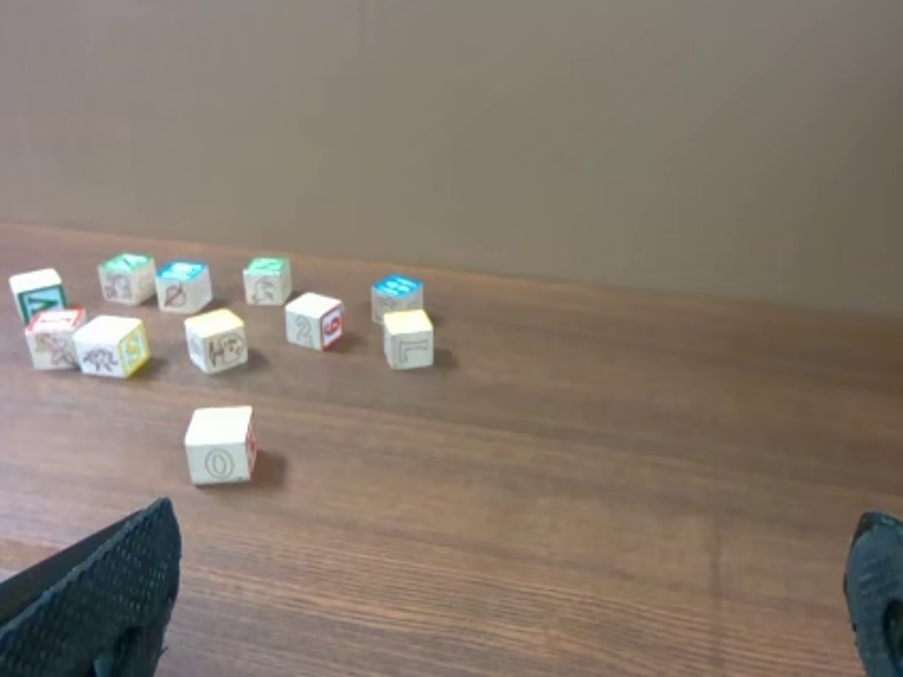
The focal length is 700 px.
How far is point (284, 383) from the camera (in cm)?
46.2
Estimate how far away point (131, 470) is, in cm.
37.5
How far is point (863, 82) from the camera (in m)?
0.536
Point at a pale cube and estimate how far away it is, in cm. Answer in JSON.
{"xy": [218, 438], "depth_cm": 35.9}
